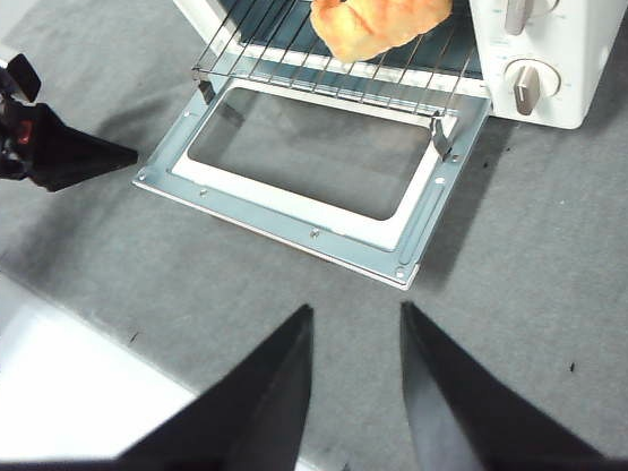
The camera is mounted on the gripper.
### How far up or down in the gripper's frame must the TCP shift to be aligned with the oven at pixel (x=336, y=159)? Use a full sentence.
The gripper's vertical error to the oven at pixel (x=336, y=159), expressed in its own frame, is 6.4 cm down.

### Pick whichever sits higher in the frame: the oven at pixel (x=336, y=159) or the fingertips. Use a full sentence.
The oven at pixel (x=336, y=159) is higher in the frame.

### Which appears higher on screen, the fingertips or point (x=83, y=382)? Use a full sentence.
The fingertips are higher in the picture.

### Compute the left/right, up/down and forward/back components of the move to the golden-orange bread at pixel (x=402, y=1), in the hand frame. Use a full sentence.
From the current fingertip position, the golden-orange bread at pixel (x=402, y=1) is reached by moving 3.4 cm right, 7.1 cm up and 28.6 cm forward.

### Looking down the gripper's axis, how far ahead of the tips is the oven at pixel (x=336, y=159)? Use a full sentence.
Along where the gripper points, the separation between its tips and the oven at pixel (x=336, y=159) is 34.5 cm.

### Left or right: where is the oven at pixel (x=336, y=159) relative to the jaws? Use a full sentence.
Horizontally, the oven at pixel (x=336, y=159) is offset from the gripper to the left.

